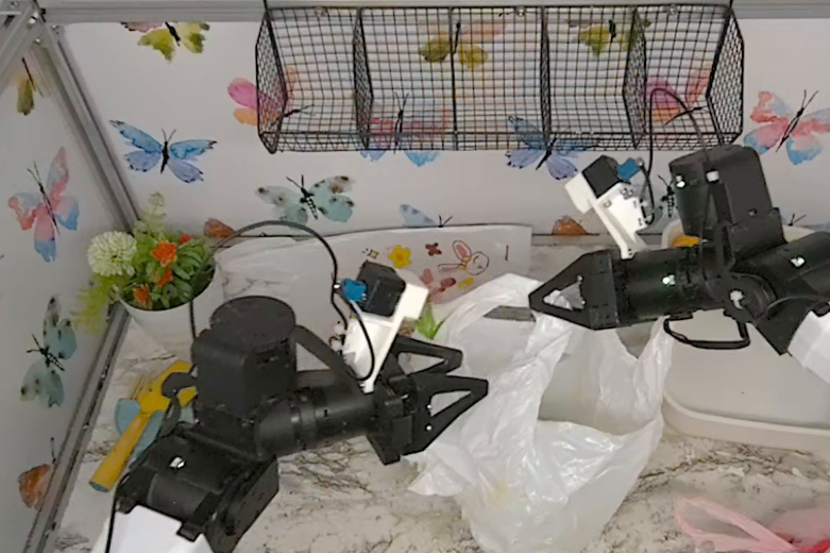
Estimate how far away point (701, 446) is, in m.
1.01
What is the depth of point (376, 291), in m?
0.58
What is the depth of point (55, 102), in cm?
103.3
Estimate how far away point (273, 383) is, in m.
0.55
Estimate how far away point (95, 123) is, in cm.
108.7
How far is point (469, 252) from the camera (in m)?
1.16
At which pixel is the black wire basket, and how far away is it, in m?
(368, 62), 0.998 m
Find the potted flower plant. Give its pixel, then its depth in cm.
(161, 278), 99.1 cm
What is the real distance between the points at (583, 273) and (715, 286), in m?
0.13
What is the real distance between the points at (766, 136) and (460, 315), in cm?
62.0
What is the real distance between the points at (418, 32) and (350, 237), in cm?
32.9
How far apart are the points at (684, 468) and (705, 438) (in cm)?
5.0
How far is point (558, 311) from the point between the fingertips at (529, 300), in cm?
3.8
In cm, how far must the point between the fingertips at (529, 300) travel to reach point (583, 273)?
6.8
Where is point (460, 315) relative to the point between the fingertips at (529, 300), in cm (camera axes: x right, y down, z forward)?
-6.5, 1.4, 2.7
